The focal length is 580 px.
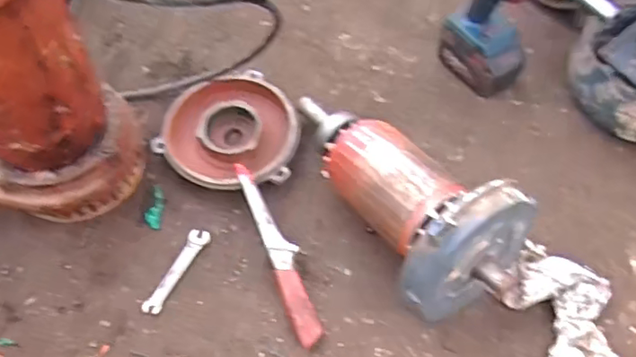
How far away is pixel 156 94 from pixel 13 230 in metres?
0.26

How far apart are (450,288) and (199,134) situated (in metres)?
0.38

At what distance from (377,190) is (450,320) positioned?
18.3cm

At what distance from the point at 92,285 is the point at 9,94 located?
0.903 feet

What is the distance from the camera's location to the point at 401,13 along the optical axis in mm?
948

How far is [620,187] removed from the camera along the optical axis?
0.81m

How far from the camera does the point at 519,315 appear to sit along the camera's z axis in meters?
0.69

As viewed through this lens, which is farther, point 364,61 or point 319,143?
point 364,61

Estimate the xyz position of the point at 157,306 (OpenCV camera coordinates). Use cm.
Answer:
(-19.4, 15.5, 69.8)

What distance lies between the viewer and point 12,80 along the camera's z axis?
1.719ft

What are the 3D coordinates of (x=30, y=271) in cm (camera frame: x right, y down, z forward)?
(-35.8, 11.6, 71.6)

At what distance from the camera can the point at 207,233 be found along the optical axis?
741mm

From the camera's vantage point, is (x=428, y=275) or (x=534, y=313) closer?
(x=428, y=275)

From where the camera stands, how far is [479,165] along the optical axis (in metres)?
0.80

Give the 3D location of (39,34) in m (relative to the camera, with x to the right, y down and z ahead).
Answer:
(-0.249, -0.129, 0.515)

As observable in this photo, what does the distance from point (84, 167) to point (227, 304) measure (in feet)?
0.77

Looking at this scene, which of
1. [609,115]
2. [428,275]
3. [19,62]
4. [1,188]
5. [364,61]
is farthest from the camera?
[364,61]

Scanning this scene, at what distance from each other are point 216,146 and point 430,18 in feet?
1.38

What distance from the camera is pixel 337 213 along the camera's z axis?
75.6cm

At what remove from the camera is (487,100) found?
861 mm

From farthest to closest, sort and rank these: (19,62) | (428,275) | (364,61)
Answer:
(364,61), (428,275), (19,62)

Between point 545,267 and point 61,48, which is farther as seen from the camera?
point 545,267

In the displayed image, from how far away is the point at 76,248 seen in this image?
2.415 feet
